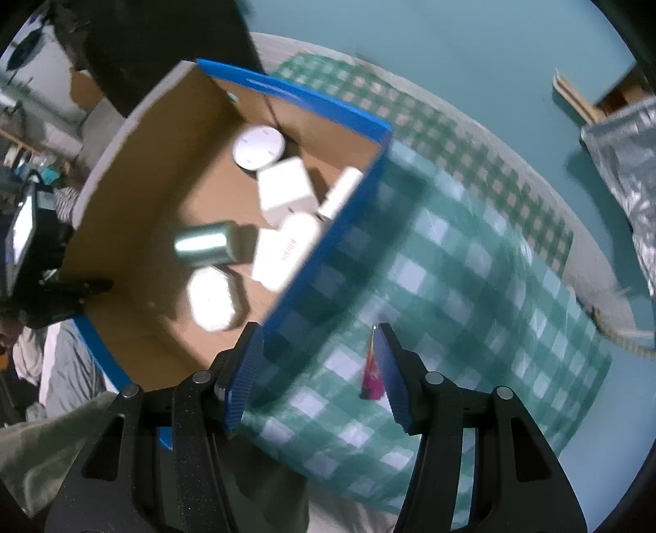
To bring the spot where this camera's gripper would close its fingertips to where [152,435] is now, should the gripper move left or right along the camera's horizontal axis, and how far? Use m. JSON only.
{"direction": "left", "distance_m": 0.052}

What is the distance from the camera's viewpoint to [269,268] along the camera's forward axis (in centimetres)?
20.7

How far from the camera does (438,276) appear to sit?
0.25 metres

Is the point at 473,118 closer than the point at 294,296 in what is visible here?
No

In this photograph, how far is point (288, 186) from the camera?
0.753 ft

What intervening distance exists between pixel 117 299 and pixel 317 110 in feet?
1.08

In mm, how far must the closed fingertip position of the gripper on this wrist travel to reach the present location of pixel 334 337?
127

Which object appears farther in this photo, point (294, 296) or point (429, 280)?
point (429, 280)

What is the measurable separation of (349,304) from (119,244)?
289 mm

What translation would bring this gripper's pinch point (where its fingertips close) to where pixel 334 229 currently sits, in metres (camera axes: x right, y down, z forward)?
(0.010, -0.062, 0.050)

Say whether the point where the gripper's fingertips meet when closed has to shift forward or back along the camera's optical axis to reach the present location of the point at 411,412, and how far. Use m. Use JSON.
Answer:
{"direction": "back", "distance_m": 0.071}

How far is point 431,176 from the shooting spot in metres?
0.26

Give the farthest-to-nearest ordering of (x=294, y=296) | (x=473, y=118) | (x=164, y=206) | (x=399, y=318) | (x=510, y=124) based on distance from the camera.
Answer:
(x=473, y=118)
(x=510, y=124)
(x=164, y=206)
(x=399, y=318)
(x=294, y=296)

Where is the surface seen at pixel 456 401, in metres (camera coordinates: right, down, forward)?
(0.039, 0.038, 0.055)

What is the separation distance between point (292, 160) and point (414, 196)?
13.7 centimetres

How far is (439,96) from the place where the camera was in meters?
0.56

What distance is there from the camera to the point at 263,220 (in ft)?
0.88

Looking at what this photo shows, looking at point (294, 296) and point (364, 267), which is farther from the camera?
point (364, 267)

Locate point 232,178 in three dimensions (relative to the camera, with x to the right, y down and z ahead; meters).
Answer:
(-0.103, -0.104, 0.276)

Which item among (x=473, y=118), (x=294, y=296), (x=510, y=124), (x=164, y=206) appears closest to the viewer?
(x=294, y=296)

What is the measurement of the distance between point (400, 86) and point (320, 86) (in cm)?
25.4

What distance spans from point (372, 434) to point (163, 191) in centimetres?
38.6

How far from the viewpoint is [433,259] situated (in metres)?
0.25

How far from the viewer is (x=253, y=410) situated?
0.25 metres

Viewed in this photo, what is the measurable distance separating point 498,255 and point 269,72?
3.922ft

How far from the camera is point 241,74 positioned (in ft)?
0.58

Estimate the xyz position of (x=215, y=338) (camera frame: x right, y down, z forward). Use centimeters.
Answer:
(-11.8, 8.2, 25.9)
